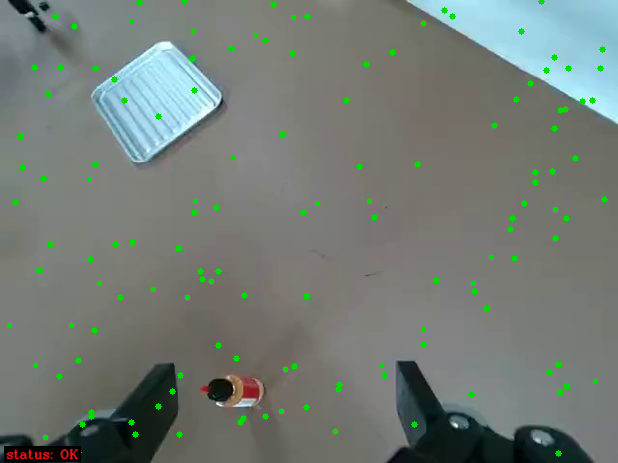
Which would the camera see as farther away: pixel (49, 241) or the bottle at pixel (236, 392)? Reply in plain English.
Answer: Pixel (49, 241) is the farther one.
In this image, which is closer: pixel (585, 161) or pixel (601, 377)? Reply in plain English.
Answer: The nearer one is pixel (601, 377).
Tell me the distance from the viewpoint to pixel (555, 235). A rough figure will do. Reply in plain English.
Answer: Roughly 454 mm.
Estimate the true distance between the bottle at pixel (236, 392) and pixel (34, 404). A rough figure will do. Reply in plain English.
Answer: They're about 350 mm apart.
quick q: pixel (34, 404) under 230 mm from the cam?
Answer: no
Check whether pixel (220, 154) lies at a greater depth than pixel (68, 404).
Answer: yes
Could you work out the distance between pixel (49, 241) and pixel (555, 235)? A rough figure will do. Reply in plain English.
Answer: I'd say 773 mm.
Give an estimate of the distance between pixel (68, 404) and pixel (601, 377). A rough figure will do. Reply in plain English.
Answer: It comes to 656 mm.
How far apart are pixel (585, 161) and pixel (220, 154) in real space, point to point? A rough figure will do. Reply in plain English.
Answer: Close to 532 mm.
